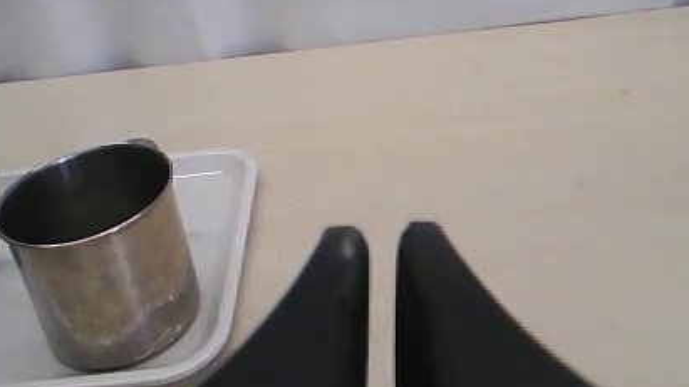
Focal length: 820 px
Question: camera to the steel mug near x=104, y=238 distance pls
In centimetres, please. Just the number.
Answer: 38

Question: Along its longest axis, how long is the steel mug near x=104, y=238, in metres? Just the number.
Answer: 0.11

